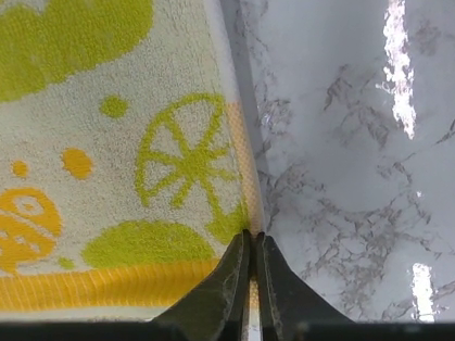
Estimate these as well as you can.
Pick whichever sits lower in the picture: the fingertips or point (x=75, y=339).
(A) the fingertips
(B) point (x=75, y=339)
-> B
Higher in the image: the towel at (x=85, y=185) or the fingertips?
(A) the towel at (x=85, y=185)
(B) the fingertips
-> A
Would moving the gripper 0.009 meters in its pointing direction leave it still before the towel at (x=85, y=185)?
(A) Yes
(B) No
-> A
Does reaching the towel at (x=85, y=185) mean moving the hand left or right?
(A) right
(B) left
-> B
